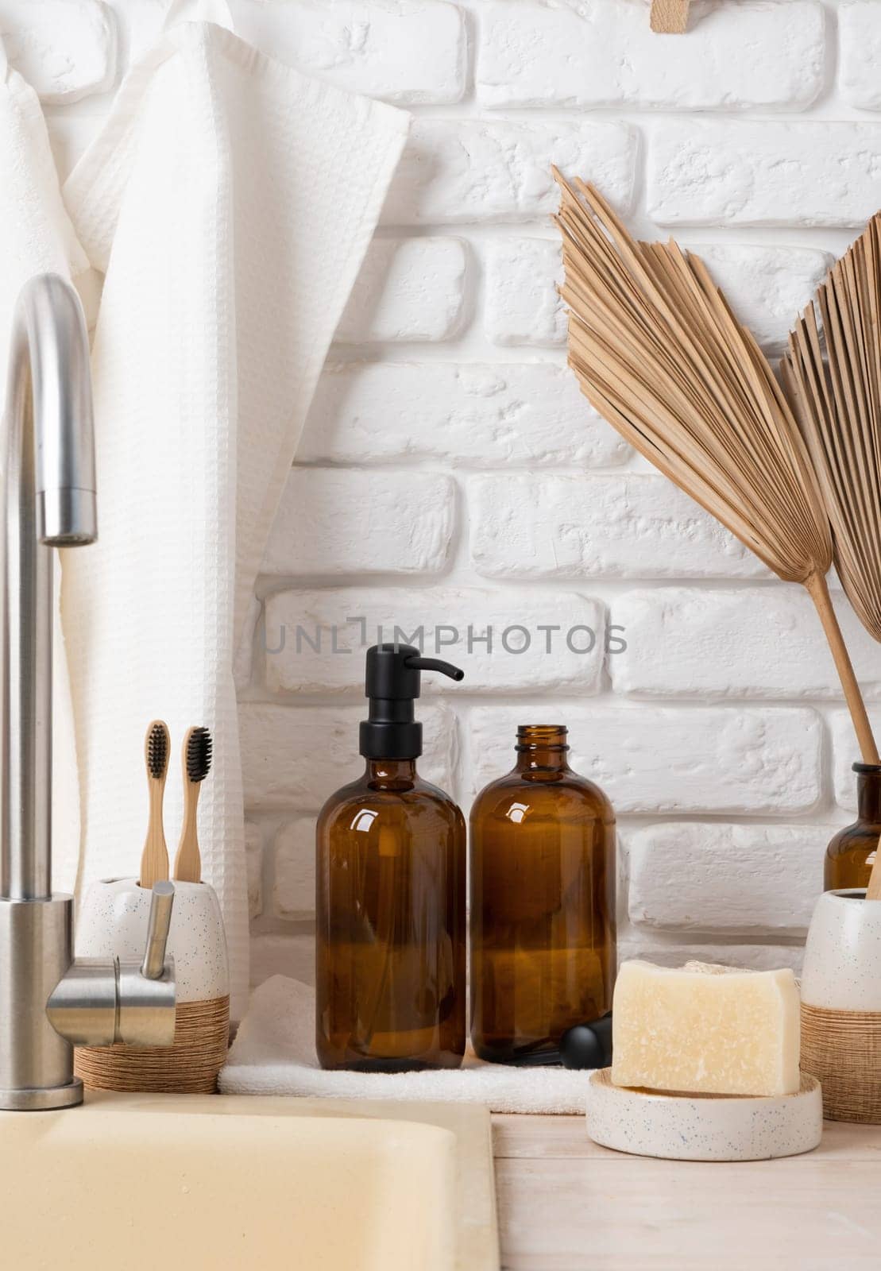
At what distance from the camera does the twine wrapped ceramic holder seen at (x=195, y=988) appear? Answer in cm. Approximately 90.8 cm
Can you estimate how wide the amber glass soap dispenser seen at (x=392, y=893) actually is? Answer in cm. Approximately 7.2 cm
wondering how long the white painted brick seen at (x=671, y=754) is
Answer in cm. Approximately 19.5 cm
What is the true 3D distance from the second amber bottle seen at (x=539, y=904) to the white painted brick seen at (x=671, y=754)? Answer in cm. Approximately 14.9 cm
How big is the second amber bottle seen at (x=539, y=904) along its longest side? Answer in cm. Approximately 17.0 cm
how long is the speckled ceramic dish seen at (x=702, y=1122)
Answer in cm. Approximately 10.2 cm
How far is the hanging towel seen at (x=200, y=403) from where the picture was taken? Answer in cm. Approximately 101.3 cm
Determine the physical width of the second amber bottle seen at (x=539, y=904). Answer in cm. Approximately 7.2 cm
